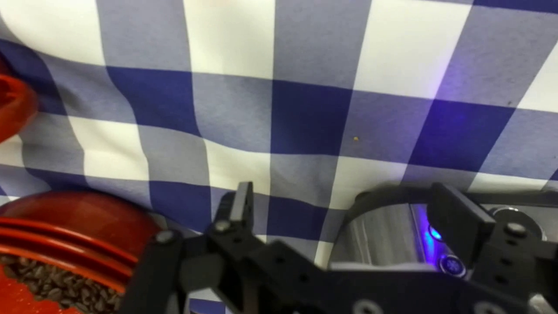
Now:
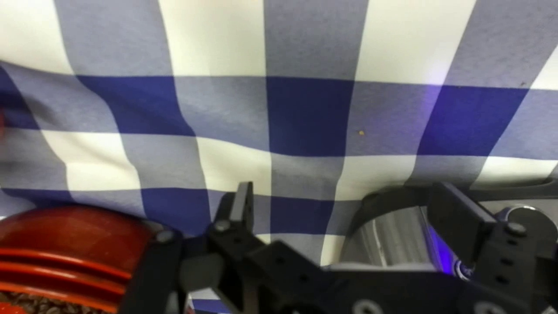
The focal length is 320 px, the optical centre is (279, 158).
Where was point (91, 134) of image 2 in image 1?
[111, 123]
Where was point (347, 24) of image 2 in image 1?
[348, 38]
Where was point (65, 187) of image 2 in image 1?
[81, 172]
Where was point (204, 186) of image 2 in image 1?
[207, 183]
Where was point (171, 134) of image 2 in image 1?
[183, 128]
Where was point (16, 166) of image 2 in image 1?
[39, 149]
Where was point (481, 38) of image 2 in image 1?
[469, 57]
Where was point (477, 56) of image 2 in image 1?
[466, 74]
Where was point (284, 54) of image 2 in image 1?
[291, 61]
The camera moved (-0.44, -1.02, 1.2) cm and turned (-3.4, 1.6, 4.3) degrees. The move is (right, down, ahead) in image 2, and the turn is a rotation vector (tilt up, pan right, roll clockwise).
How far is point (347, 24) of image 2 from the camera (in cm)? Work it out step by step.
Match in image 1: (348, 38)
Lens distortion: small
Corrected for the turn = (348, 38) rotated by (3.4, -1.6, -4.3) degrees = (330, 12)
Disparity in x = 330 - 347 = -17 px
Pixels from centre = 330 - 279 = 51 px
Depth = (focal length * move right - pixels from centre * move ahead) / disparity = (320 * (-0.44) - 51 * 1.2) / (-17) = (-140.8 - 61.2) / (-17) = -202 / (-17) = 11.9 cm
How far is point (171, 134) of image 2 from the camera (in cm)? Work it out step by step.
Match in image 1: (183, 128)
Lens distortion: small
Corrected for the turn = (183, 128) rotated by (3.4, -1.6, -4.3) degrees = (170, 116)
Disparity in y = 116 - 134 = -18 px
Pixels from centre = 116 - 158 = -42 px
Depth = (focal length * move down - pixels from centre * move ahead) / disparity = (320 * (-1.02) - (-42) * 1.2) / (-18) = (-326.4 - (-50.4)) / (-18) = -276 / (-18) = 15.3 cm
